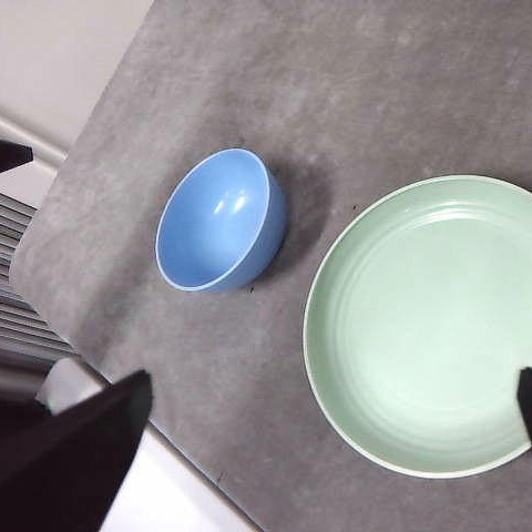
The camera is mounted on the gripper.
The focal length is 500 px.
Q1. Determine the left-right offset of the plate seen at (450, 324) from the fingertips.
A. 78 millimeters right
B. 78 millimeters left
A1. A. 78 millimeters right

Q2. Which direction and how far sideways to align the fingertips with the bowl seen at (217, 220)?
A. 117 millimeters right
B. 117 millimeters left
A2. B. 117 millimeters left

Q3. What forward distance along the approach axis separates the fingertips from the bowl seen at (217, 220)?
A. 625 millimeters
B. 380 millimeters
A3. B. 380 millimeters

Q4. Measured only along the gripper's pointing direction, how far away from the fingertips is the plate seen at (450, 324)?
A. 361 millimeters
B. 198 millimeters
A4. B. 198 millimeters

